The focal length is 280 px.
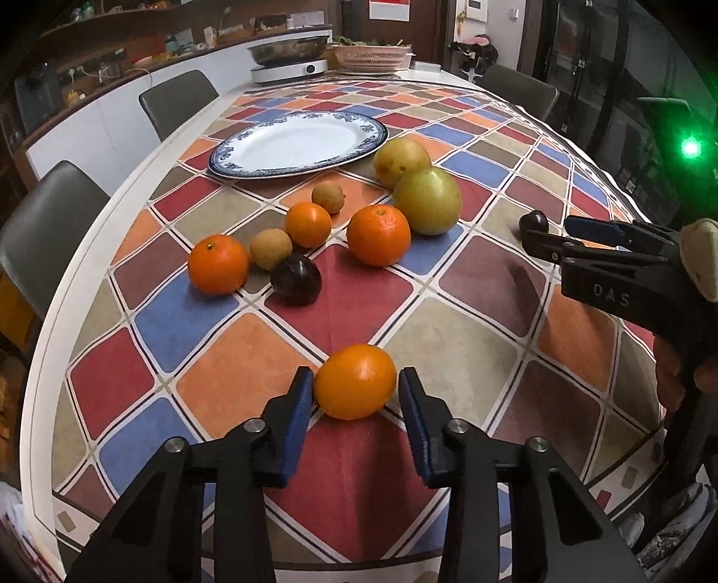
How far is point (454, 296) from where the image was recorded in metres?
0.165

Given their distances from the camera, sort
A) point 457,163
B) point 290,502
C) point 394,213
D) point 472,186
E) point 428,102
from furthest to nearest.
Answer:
point 428,102
point 457,163
point 472,186
point 394,213
point 290,502

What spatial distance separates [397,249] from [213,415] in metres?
0.141

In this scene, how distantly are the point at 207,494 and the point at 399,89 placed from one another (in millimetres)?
743

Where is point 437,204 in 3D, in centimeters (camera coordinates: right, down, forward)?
(5.3, -6.5, 16.5)

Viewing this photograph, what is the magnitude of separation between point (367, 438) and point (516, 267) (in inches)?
6.13

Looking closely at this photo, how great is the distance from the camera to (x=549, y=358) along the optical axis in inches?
5.43

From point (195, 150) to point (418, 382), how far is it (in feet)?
1.462

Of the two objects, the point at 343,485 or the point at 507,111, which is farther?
the point at 507,111

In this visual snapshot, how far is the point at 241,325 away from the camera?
15.4 centimetres

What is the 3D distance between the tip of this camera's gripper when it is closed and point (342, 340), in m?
0.026

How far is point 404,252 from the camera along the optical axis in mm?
166

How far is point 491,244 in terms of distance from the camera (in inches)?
7.53

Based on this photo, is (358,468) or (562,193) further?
(562,193)

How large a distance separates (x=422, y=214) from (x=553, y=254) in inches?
3.54

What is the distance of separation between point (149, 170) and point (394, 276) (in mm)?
432

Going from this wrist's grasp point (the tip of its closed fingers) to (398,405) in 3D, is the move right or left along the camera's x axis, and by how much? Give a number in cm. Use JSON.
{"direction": "right", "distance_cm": 2.1}

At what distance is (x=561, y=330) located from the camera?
0.148 metres

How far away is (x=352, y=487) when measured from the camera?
106 millimetres

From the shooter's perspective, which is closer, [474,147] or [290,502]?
[290,502]

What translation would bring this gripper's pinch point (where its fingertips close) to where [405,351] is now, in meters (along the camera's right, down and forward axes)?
(0.027, -0.010, 0.014)

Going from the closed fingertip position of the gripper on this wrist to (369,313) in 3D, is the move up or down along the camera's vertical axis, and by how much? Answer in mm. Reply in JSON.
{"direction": "up", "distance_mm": 30}

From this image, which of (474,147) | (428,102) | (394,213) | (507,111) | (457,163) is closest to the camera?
(394,213)

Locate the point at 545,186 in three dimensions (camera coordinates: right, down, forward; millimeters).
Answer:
(230, -144, 254)

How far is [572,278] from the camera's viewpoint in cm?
10.5

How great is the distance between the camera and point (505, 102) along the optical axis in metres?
0.531

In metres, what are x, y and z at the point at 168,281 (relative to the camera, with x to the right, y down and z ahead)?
(-0.143, -0.018, 0.176)
